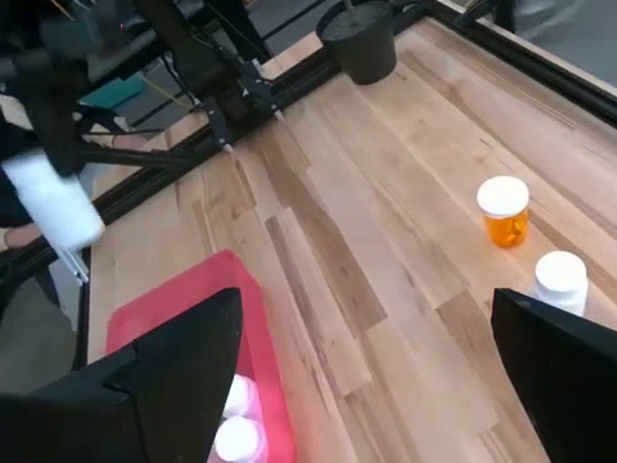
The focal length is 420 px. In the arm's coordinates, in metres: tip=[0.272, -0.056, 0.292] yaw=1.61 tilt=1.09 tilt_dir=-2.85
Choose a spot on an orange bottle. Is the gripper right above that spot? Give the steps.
Orange bottle: at (505, 211)
Where the gripper would land: below the image
Offset right in the image ≈ 0.051 m
Offset up in the image ≈ 0.197 m
Image right, in the arm's axes = (cos(yaw), sin(yaw)) = (cos(1.61), sin(1.61)) = (-0.039, 0.999)
Image up, in the arm's axes = (-sin(yaw), cos(yaw)) = (-0.999, -0.039)
Move = offset right × image right + offset up × image up = 0.051 × (-0.039, 0.999) + 0.197 × (-0.999, -0.039) = (-0.199, 0.043) m
New position = tip + move = (0.272, -0.056) + (-0.199, 0.043) = (0.073, -0.013) m
Length of the move = √((-0.199)² + 0.043²) = 0.204 m
Lined up (within 0.02 m)? 0.204 ≥ 0.02, so no
